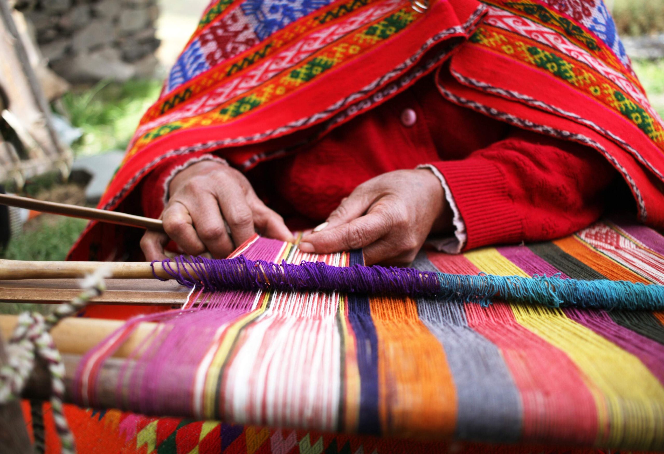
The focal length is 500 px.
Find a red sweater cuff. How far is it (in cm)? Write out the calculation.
Pixel: (482, 202)
Opposite edges: (458, 161), (506, 242)
Size in the image = sqrt((506 - 458)**2 + (242 - 161)**2) = 94 px
Physical size ~ 9.3 cm
Distance = focal length * physical size / size in the image = 500 * 9.3 / 94 = 49.5 cm
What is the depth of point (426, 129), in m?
0.579
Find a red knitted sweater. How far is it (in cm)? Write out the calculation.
Pixel: (464, 160)
Opposite edges: (159, 167), (613, 177)
Size in the image = sqrt((613 - 159)**2 + (177 - 167)**2) = 454 px
Physical size ~ 51.2 cm
Distance = focal length * physical size / size in the image = 500 * 51.2 / 454 = 56.4 cm
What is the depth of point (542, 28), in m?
0.543
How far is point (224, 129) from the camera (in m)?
0.563
